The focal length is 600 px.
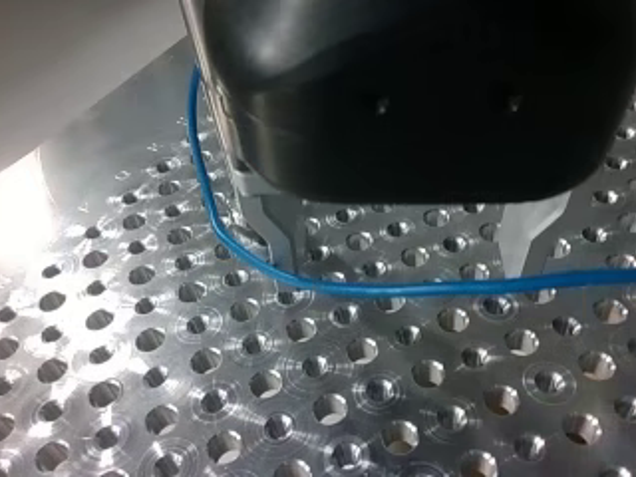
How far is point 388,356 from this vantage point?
0.552 feet

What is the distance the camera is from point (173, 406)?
0.546 feet

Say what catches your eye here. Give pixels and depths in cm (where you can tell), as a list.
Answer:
- blue cable (428,289)
- table (132,398): 17.0 cm

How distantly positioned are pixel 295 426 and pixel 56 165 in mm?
161

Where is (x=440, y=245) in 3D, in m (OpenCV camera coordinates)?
(0.040, 0.002, 0.196)

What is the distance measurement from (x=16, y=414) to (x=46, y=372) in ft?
0.04

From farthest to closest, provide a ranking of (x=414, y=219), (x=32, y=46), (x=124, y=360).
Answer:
1. (x=32, y=46)
2. (x=414, y=219)
3. (x=124, y=360)

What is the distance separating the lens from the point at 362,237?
0.20 m

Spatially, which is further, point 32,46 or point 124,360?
point 32,46

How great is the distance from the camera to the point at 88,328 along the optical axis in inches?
7.51

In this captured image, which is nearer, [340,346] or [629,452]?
[629,452]

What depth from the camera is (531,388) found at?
0.508ft

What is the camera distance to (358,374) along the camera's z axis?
0.542 feet

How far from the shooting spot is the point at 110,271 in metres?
0.21

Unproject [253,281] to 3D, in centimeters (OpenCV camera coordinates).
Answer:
(-2.1, 1.4, 19.6)

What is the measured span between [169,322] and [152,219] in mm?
51

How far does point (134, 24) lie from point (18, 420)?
0.25 m

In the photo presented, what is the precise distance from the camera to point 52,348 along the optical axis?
187mm
